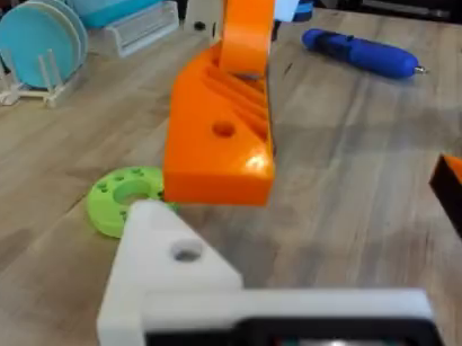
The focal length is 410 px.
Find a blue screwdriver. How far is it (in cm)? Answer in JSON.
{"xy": [387, 60], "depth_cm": 63.8}
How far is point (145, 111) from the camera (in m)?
0.575
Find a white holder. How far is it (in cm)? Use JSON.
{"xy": [59, 88], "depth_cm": 59.7}
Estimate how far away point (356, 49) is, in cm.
66.9
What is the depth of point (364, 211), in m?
0.412
